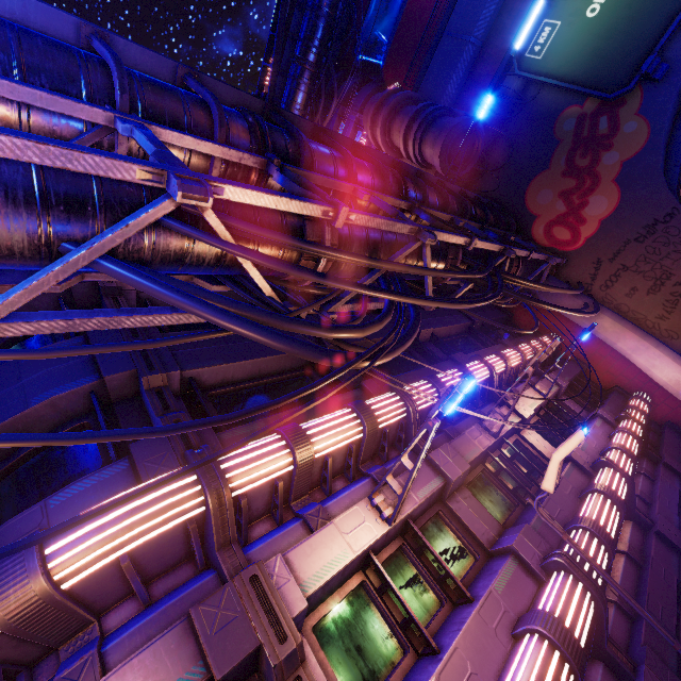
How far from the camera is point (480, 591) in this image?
5.98 m

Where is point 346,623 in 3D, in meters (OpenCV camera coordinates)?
(0.09, 4.40, 5.30)

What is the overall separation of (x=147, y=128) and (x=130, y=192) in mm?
1719

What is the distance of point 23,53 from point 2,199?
9.36ft

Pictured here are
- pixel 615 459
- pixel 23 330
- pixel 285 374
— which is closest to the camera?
pixel 23 330

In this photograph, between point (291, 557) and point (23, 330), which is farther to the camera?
point (291, 557)

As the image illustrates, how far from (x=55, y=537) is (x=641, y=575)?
1151 cm

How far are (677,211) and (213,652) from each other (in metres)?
20.2

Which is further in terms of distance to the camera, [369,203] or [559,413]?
[559,413]

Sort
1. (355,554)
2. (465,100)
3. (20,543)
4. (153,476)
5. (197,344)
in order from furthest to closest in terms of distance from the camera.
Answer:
(465,100) → (197,344) → (355,554) → (153,476) → (20,543)

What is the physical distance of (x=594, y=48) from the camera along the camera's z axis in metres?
14.7

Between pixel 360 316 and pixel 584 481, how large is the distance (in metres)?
8.41

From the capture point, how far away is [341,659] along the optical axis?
4926mm

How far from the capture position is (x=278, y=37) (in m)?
7.55

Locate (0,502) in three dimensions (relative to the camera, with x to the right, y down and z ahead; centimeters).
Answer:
(-553, 264, 554)

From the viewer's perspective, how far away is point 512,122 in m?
17.8

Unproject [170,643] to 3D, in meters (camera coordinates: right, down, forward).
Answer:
(-1.90, 3.38, 3.81)

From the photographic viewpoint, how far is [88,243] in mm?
3561

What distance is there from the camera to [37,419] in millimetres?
5688

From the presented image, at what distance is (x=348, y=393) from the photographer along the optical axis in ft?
28.5

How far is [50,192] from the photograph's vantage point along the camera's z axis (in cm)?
343

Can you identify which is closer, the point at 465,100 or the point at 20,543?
the point at 20,543

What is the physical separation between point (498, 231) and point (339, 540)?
14093 mm
